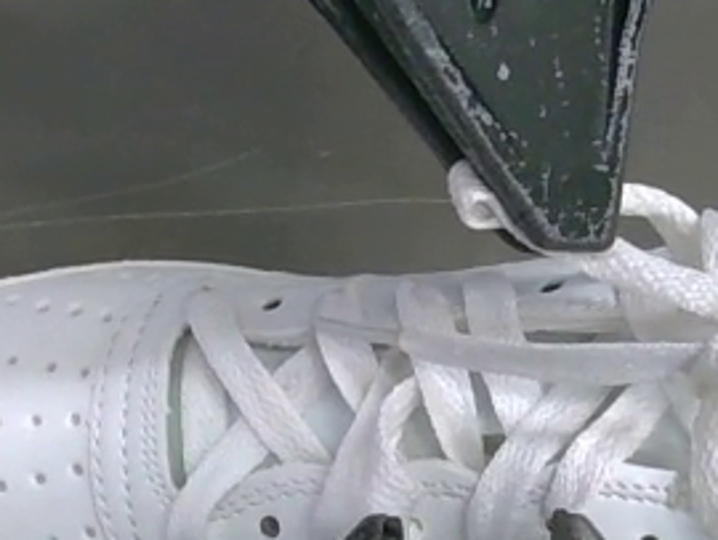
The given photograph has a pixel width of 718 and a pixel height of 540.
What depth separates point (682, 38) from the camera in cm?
30.2

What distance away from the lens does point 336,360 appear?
17.2cm

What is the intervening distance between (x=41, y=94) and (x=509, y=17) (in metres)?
0.186

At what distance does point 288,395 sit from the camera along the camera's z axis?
178mm

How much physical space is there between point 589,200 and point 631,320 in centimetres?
2.3

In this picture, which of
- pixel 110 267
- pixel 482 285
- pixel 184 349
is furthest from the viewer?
pixel 110 267

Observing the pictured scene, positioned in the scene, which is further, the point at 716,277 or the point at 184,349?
the point at 184,349

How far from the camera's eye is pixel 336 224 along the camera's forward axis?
27.7 cm

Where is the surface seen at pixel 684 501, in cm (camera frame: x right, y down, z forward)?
(4.8, 3.4, 14.5)

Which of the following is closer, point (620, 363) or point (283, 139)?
point (620, 363)

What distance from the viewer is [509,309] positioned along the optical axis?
164mm

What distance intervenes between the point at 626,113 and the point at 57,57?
195mm

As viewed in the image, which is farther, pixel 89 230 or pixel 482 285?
pixel 89 230

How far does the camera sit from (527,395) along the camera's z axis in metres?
0.161

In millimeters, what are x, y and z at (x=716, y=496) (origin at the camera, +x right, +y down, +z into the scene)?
(51, 32, 141)

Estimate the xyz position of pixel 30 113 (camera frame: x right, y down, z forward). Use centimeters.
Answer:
(-8.5, -4.0, 28.9)

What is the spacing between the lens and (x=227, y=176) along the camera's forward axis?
0.282 m

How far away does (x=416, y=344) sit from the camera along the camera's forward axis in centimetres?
16.6

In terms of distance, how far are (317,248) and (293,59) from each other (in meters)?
0.056

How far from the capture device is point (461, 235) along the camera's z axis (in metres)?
0.277

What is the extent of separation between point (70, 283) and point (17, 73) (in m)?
0.104

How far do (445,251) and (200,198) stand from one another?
0.065 metres

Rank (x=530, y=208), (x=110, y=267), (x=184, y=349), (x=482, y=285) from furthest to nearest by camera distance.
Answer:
(x=110, y=267), (x=184, y=349), (x=482, y=285), (x=530, y=208)
